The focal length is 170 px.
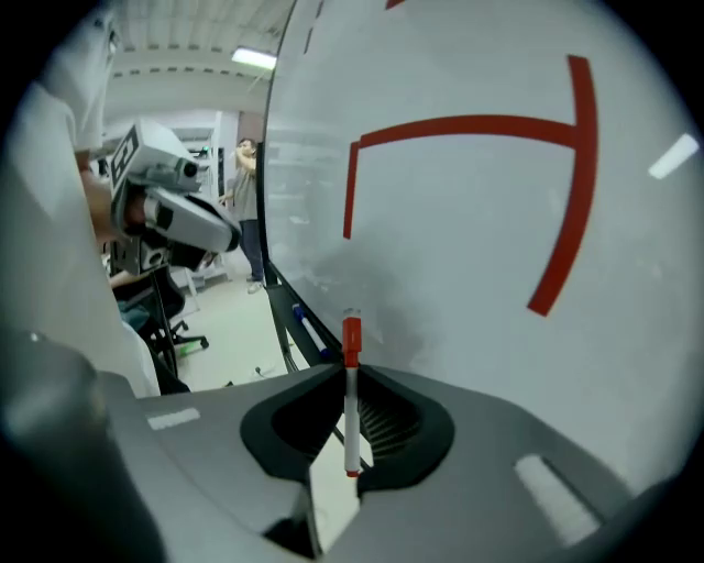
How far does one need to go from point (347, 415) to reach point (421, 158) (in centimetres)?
17.4

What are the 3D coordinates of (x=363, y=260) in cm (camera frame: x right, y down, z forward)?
(0.9, -1.7, 13.6)

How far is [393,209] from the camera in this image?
10.2 centimetres

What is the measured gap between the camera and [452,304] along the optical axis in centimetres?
8.5

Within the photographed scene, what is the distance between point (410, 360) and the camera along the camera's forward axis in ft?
0.388

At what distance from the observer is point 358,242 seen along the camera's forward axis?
136 millimetres

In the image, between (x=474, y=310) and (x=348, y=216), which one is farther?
(x=348, y=216)

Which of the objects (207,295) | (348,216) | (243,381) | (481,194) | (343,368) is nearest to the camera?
(481,194)

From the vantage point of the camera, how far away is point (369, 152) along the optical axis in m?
0.103

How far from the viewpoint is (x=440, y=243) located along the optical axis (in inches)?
3.28

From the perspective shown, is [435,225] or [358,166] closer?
[435,225]

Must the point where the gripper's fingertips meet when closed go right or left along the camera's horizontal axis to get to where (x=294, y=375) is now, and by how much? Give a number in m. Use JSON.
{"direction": "left", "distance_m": 0.028}

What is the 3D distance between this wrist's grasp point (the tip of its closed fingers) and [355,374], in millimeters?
16

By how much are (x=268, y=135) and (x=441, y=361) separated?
0.487 metres

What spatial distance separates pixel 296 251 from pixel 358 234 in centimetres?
15.3

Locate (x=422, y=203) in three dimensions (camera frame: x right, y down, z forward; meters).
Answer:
(0.040, -0.043, 0.085)

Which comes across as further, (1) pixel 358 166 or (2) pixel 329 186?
(2) pixel 329 186

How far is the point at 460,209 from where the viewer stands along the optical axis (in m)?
0.070

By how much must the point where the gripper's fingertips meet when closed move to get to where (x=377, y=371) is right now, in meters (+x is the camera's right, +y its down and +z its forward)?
(0.023, 0.005, -0.009)

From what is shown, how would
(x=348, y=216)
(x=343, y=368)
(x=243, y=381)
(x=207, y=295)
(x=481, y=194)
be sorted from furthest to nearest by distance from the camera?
1. (x=207, y=295)
2. (x=243, y=381)
3. (x=348, y=216)
4. (x=343, y=368)
5. (x=481, y=194)

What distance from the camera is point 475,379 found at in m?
0.079

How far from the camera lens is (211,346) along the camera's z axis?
0.928 m

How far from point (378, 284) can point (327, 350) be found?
124 millimetres

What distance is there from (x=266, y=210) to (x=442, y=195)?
0.416 meters

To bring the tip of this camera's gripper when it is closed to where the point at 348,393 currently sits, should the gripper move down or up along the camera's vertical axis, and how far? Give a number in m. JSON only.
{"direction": "down", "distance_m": 0.026}

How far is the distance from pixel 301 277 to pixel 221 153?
4280mm

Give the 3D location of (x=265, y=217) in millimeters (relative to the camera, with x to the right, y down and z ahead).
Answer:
(-229, -167, 391)
